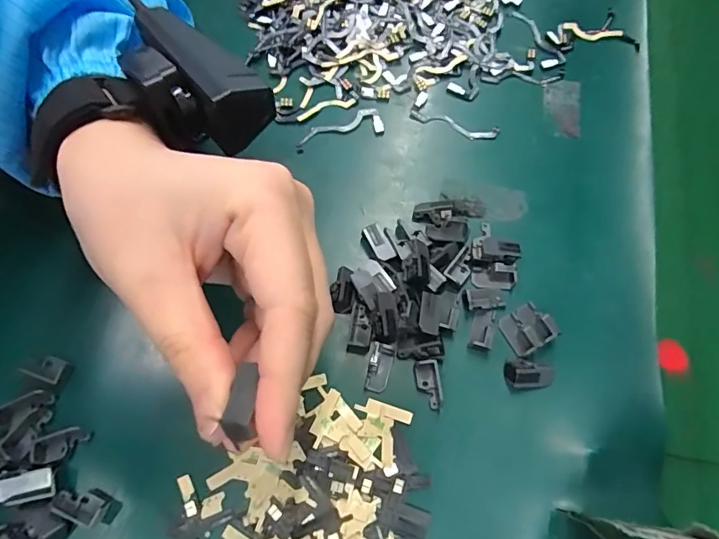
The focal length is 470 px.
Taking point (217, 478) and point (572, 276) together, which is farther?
point (572, 276)

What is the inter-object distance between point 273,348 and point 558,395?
6.00 inches

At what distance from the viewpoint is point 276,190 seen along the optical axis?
148 millimetres

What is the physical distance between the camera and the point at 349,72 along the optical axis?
294 mm

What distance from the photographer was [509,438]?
0.217 meters

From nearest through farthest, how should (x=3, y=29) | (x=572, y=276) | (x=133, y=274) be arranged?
(x=133, y=274), (x=3, y=29), (x=572, y=276)

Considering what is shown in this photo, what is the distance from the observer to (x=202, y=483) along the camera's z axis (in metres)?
0.209

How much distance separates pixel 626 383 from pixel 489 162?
0.136m

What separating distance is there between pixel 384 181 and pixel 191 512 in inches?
7.41

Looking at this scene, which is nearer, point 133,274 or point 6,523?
point 133,274

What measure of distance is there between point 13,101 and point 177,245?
123 mm

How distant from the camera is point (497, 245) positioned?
239 millimetres

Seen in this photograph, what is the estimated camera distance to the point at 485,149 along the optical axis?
0.277 m

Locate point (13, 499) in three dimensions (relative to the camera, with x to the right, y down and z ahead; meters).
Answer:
(-0.145, 0.096, 0.197)

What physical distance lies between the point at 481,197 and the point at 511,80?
0.090 m

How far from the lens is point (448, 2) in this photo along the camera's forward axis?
12.34 inches

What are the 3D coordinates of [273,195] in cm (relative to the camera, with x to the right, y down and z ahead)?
(-2.7, -2.3, 14.6)

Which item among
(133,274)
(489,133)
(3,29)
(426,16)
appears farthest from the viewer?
(426,16)

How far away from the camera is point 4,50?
19.3 centimetres

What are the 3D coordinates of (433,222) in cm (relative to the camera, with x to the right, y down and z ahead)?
(4.0, -2.5, 25.3)

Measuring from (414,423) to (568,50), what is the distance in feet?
0.839

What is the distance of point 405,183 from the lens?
265 mm

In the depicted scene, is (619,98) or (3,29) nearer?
(3,29)
